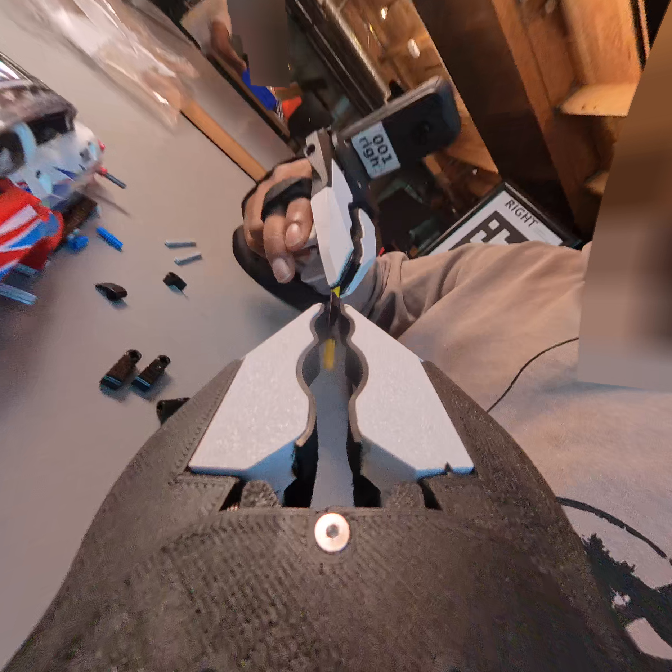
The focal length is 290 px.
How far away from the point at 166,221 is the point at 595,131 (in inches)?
213.61

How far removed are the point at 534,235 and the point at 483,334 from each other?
23.61 inches

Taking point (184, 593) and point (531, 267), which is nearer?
point (184, 593)

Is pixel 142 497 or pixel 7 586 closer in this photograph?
pixel 142 497

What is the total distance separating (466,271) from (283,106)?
3.47 m

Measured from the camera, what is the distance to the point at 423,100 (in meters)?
0.20

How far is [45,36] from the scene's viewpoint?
1.086 feet

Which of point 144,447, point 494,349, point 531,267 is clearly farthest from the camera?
point 531,267

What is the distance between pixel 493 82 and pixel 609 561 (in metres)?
4.93

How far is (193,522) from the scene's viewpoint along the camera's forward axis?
55 millimetres

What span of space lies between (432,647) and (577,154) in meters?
5.54

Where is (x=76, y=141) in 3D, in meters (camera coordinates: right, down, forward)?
(-0.150, -0.113, 0.166)

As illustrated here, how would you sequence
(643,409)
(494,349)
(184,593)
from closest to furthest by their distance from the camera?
(184,593) < (643,409) < (494,349)

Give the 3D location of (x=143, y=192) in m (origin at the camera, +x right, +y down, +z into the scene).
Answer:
(-0.183, -0.136, 0.275)

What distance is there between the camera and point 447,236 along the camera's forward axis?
821 mm

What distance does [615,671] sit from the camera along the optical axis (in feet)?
0.13

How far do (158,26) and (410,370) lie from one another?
4.212 feet

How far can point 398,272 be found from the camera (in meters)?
0.45

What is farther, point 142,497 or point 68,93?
point 68,93

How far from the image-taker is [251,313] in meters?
0.28

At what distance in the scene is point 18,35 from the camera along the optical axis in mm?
288

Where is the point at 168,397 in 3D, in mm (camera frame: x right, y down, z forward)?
(-94, 34, 161)

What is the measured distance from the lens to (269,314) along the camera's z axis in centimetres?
30.5
